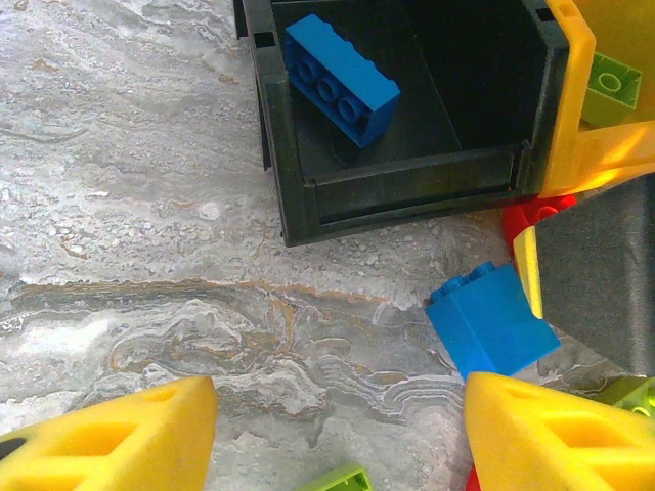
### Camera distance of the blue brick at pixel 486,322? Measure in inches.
roughly 6.3 inches

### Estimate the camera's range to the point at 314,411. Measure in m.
roughly 0.170 metres

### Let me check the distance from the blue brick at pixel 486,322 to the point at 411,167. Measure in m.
roughly 0.070 metres

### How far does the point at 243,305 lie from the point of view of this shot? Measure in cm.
roughly 18.2 centimetres

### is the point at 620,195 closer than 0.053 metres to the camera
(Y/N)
N

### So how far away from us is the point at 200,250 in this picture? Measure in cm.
roughly 18.9 centimetres

